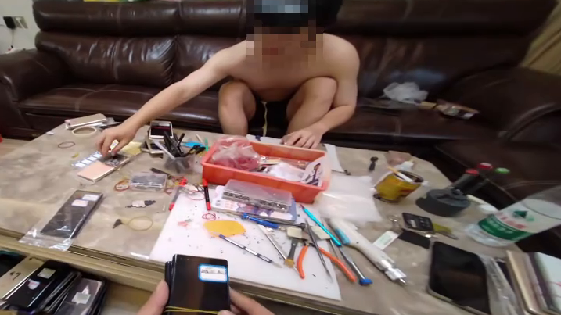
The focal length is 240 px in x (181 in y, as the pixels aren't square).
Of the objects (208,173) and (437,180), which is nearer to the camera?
(208,173)

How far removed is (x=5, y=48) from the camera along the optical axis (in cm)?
131.7

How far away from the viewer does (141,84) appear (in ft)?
4.85

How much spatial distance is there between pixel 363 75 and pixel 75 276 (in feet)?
6.14

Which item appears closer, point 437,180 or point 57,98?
point 437,180

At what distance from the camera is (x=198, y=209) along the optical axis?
1.698 ft

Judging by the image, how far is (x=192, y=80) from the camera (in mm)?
774

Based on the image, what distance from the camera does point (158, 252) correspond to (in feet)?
1.26

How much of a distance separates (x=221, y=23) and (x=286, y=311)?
161.3 centimetres

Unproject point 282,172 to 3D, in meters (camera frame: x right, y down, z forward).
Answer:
(0.002, 0.056, 0.727)

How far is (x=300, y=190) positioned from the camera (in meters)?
0.64

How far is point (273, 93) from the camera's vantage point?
3.582 ft

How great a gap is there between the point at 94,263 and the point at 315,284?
0.51 m

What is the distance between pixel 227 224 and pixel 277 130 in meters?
0.83

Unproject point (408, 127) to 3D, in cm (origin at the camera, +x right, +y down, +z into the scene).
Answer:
(49.5, -15.3, 143.8)

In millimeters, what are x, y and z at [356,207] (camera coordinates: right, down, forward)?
(159, 156, 667)

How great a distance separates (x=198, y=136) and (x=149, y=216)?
50.1 centimetres

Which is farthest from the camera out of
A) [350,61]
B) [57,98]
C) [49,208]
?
[57,98]

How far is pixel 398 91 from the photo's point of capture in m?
1.75

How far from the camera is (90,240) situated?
0.36 meters

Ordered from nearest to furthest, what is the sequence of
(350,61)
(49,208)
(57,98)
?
(49,208) → (350,61) → (57,98)

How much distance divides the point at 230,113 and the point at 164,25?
0.92m
